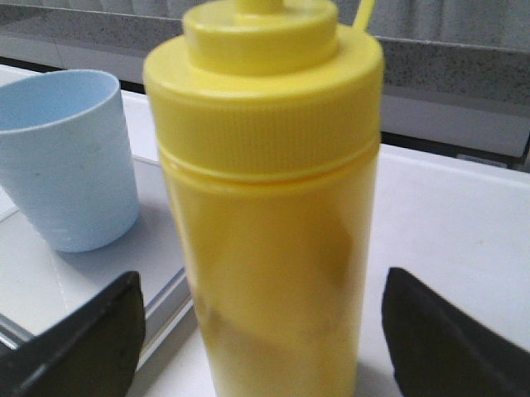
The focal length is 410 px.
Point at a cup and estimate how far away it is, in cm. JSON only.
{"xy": [67, 173], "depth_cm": 19.3}
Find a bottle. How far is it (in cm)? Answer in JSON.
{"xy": [266, 93], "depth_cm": 8.6}
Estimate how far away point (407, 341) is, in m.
0.10
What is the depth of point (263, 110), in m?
0.09
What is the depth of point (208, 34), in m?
0.09
